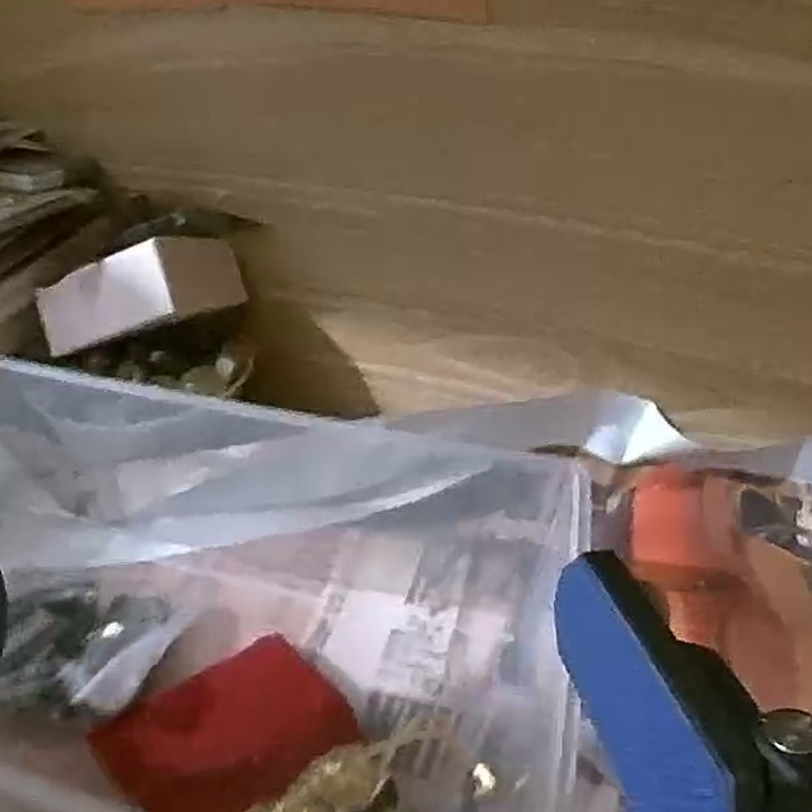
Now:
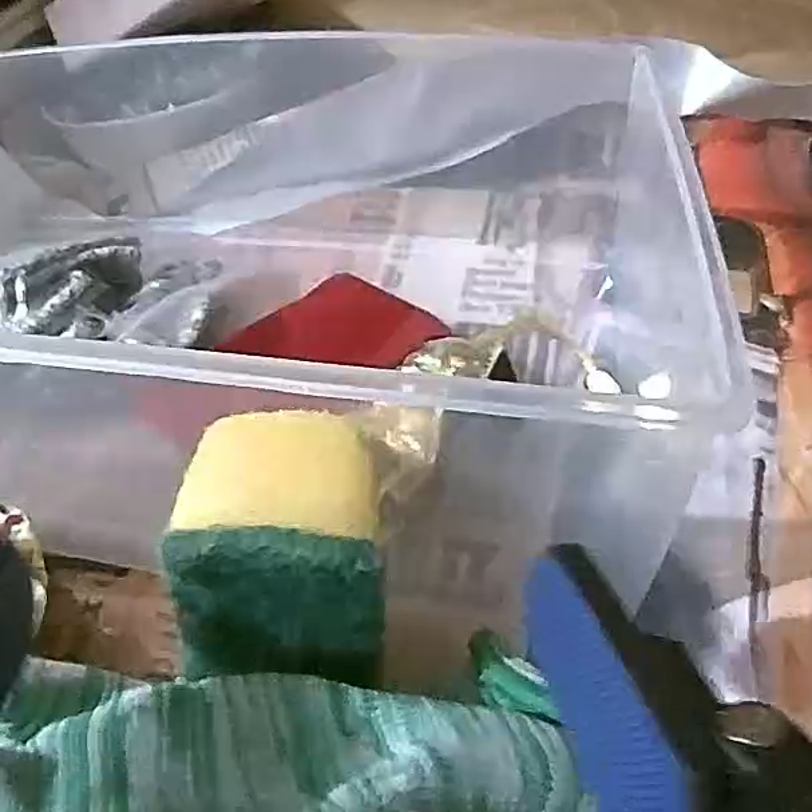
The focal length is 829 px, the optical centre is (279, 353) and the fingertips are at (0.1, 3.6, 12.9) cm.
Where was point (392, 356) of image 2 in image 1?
[299, 758]
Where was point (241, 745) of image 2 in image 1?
out of view
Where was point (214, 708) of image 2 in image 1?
out of view
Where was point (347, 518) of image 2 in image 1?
out of view
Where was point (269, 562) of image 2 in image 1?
out of view
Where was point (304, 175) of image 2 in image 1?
[260, 502]
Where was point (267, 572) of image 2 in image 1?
out of view
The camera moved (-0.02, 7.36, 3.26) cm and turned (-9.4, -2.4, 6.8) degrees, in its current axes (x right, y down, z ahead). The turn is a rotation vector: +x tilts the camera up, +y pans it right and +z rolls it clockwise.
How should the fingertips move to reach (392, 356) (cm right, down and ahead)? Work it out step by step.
Match in image 1: (299, 758)
Lens distortion: too large to triangulate
Estimated depth ~ 21.5 cm
Right of the camera = (x - centre x) * depth / focal length = (392 - 279) * 21.5 / 829 = 2.9 cm
Down from the camera = (y - centre y) * depth / focal length = (356 - 353) * 21.5 / 829 = 0.1 cm
From the fingertips = (right, down, depth) - fingertips = (2.9, 0.1, 21.5) - (0.1, 3.6, 12.9) = (2.8, -3.5, 8.6) cm
Is that point where the fingertips would close? no
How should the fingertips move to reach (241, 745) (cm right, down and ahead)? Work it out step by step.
Match in image 1: out of view, so can't triangulate
Estimated depth ~ 11.1 cm
Right of the camera ~ -0.6 cm
Down from the camera ~ 5.7 cm
From the fingertips = (right, down, depth) - fingertips = (-0.6, 5.7, 11.1) - (0.1, 3.6, 12.9) = (-0.7, 2.1, -1.8) cm
Is that point where the fingertips would close? maybe
